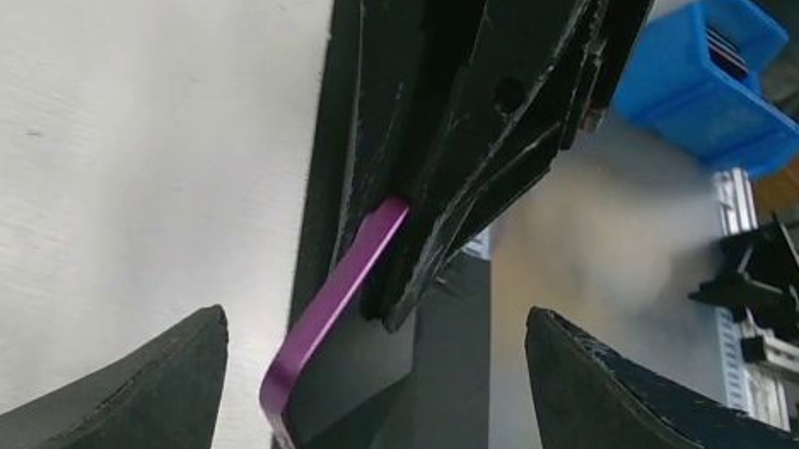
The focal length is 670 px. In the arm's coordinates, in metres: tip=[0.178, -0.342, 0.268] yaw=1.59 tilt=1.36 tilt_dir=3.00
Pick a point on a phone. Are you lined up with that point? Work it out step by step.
Phone: pixel (342, 340)
Where the gripper would land if it went straight down: (329, 342)
Error right in the image ≈ 0.010 m
Error up in the image ≈ 0.005 m
Image right, in the arm's axes = (cos(yaw), sin(yaw)) = (cos(1.59), sin(1.59)) = (-0.019, 1.000)
Image up, in the arm's axes = (-sin(yaw), cos(yaw)) = (-1.000, -0.019)
Move = error right × image right + error up × image up = 0.010 × (-0.019, 1.000) + 0.005 × (-1.000, -0.019) = (-0.005, 0.010) m
Target = tip + move = (0.178, -0.342) + (-0.005, 0.010) = (0.173, -0.332) m
Length of the move = √((-0.005)² + 0.010²) = 0.011 m
Lined up (within 0.02 m)? 0.011 < 0.02, so yes
